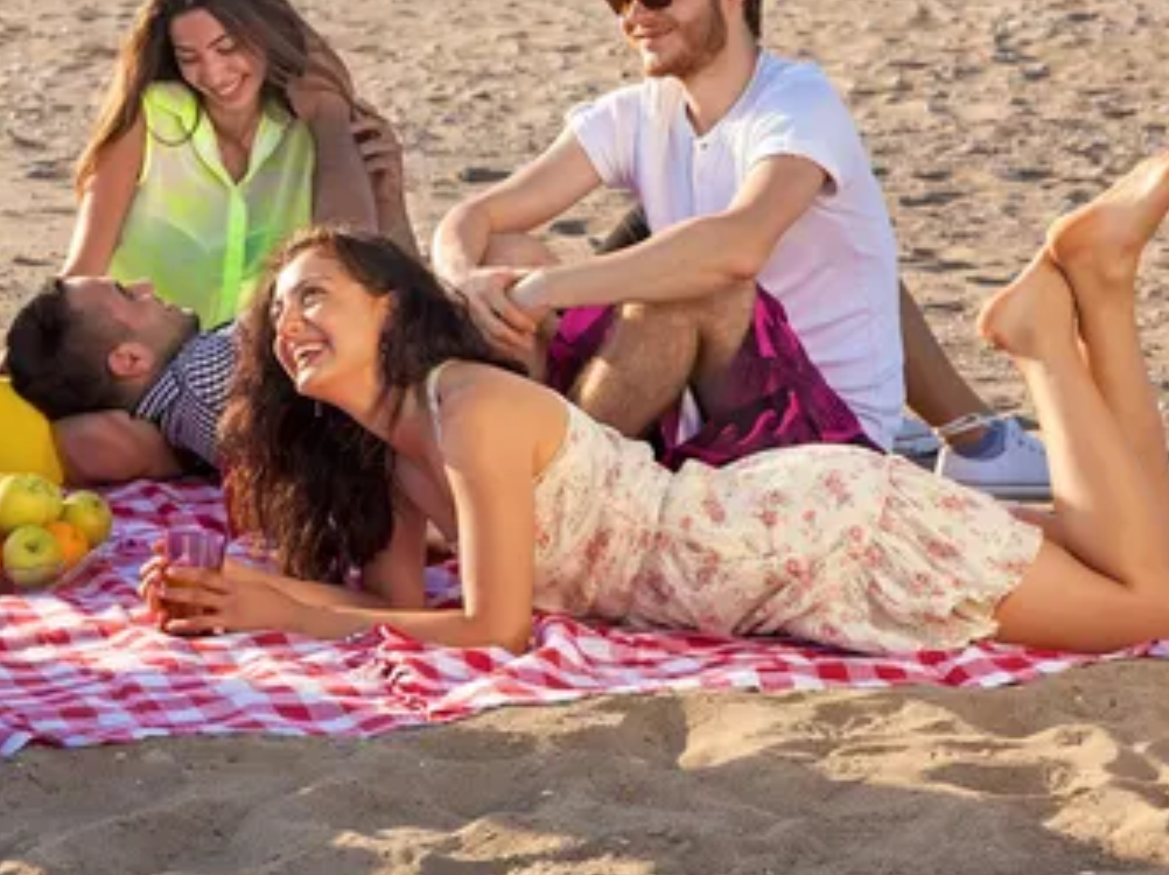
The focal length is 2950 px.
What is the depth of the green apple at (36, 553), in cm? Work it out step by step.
Endpoints: (31, 524), (31, 589)
Real size ≈ 12.2 cm
Apparent size = 589 − 524 = 65 px
Depth = focal length × real size / apparent size = 2950 × 12.2 / 65 = 553.7 cm
